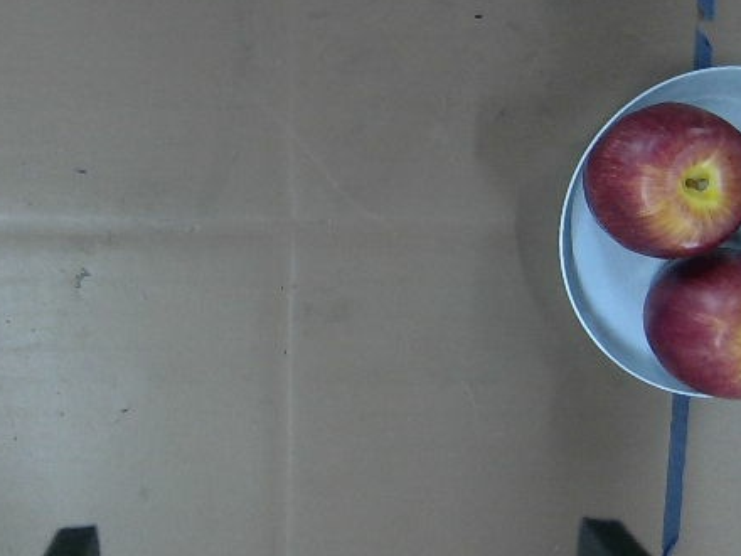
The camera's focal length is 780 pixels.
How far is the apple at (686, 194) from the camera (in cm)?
37.3
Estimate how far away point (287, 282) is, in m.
0.450
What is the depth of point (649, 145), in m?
0.379
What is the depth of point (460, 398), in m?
0.458
